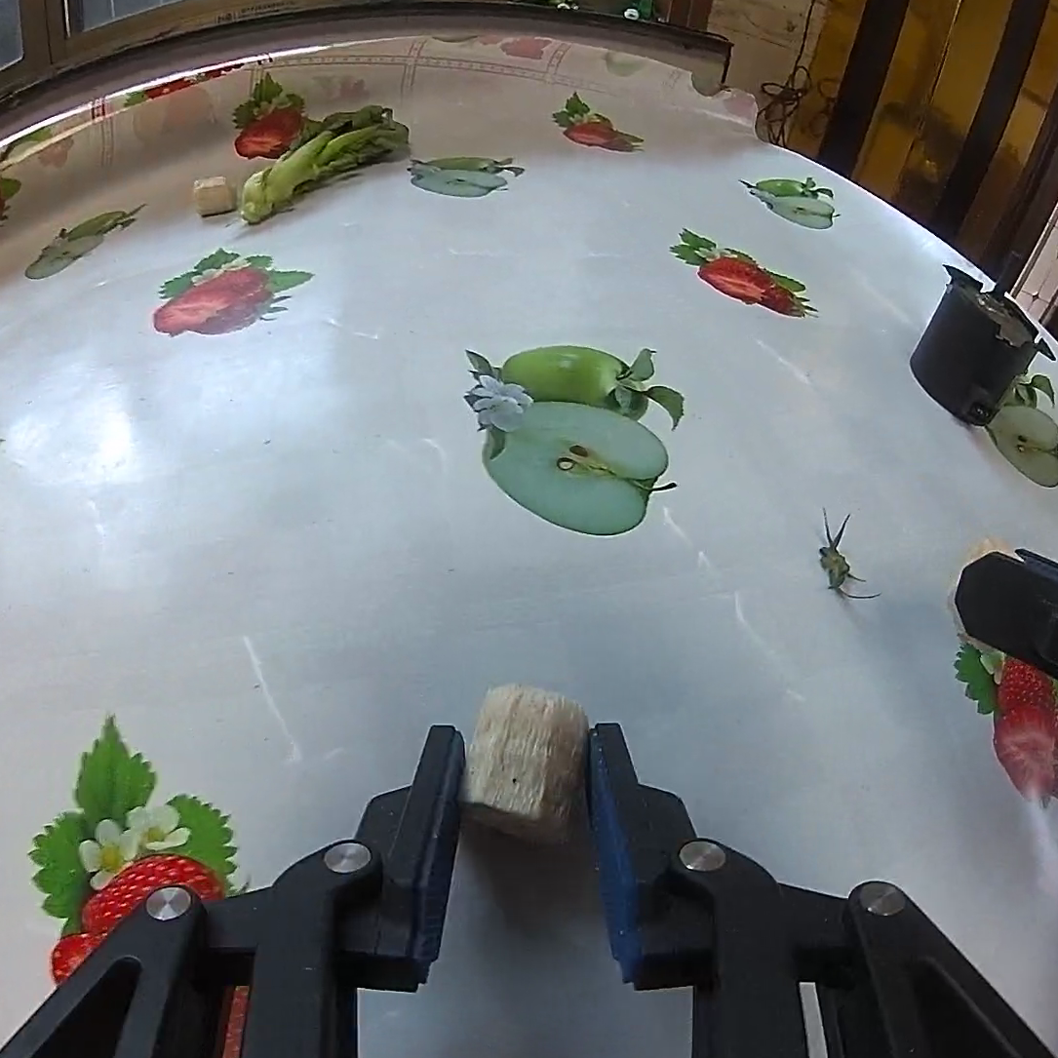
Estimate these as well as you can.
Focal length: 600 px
The width across the green fruit located at <576, 465> works out to 0.050 m.
The camera is separated from the green fruit located at <576, 465> by 0.184 m.
